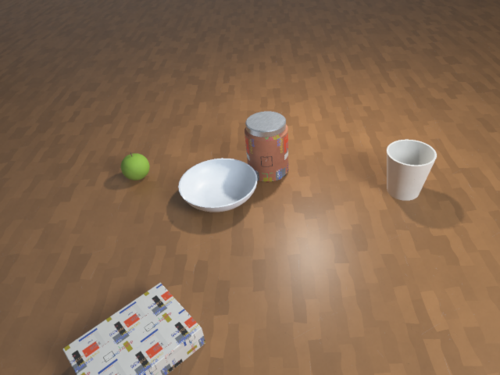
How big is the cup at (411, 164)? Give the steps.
Physical size ≈ 11.5 cm
Edge pixels: (411, 140), (411, 199)
Size in the image = 199 - 140 = 59 px
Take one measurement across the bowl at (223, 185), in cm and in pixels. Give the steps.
Physical size ≈ 15.6 cm
Edge pixels: (179, 185), (255, 185)
Size in the image = 255 - 179 = 76 px
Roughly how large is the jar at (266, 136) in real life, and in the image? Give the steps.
Physical size ≈ 14.4 cm
Edge pixels: (266, 112), (266, 181)
Size in the image = 181 - 112 = 69 px
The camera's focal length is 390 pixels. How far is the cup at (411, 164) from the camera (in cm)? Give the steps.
Distance from the camera = focal length · physical size / size in the image = 390 · 11.5 / 59 = 76.0 cm
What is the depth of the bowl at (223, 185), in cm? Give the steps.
Distance from the camera = focal length · physical size / size in the image = 390 · 15.6 / 76 = 80.1 cm
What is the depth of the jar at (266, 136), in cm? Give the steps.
Distance from the camera = focal length · physical size / size in the image = 390 · 14.4 / 69 = 81.4 cm
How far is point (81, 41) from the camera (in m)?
1.687
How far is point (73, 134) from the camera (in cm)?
106.6
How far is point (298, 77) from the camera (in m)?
1.242
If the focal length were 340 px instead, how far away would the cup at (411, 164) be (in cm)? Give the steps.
Distance from the camera = focal length · physical size / size in the image = 340 · 11.5 / 59 = 66.3 cm
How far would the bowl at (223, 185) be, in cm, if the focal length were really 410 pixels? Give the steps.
Distance from the camera = focal length · physical size / size in the image = 410 · 15.6 / 76 = 84.2 cm
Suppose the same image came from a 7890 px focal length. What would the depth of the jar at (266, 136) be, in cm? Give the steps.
Distance from the camera = focal length · physical size / size in the image = 7890 · 14.4 / 69 = 1646.6 cm
